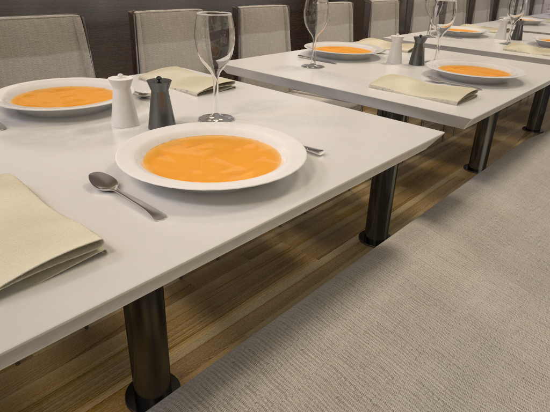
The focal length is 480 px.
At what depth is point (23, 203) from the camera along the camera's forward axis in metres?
0.65

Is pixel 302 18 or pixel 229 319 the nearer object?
pixel 229 319

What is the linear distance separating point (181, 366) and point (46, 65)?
1.10 m

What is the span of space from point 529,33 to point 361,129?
244 centimetres

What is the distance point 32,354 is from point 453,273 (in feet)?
4.02

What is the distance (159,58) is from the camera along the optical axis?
1.97 meters

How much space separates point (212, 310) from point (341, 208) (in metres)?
0.97

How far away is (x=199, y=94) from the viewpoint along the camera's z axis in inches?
50.9

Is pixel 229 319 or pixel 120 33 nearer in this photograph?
pixel 229 319

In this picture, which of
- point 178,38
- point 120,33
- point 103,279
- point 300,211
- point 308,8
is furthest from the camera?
point 120,33

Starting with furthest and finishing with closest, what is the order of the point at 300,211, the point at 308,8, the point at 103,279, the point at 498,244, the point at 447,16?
the point at 447,16
the point at 308,8
the point at 498,244
the point at 300,211
the point at 103,279

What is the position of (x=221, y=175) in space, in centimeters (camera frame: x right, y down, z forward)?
(-8, -2, 75)

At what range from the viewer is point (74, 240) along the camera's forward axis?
0.55 metres

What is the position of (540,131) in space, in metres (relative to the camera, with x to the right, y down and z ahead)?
(2.01, -0.41, 3.61)

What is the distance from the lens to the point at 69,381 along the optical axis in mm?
1341

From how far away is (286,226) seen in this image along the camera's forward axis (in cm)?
218

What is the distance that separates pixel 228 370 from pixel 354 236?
146 cm

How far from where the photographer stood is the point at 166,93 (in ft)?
3.22

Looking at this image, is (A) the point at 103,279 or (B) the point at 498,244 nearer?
(A) the point at 103,279

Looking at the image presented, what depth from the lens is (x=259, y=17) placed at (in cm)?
233

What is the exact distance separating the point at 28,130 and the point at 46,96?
0.68 feet

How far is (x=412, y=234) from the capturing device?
1.12m

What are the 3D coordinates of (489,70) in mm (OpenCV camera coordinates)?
(744, -403, 1650)
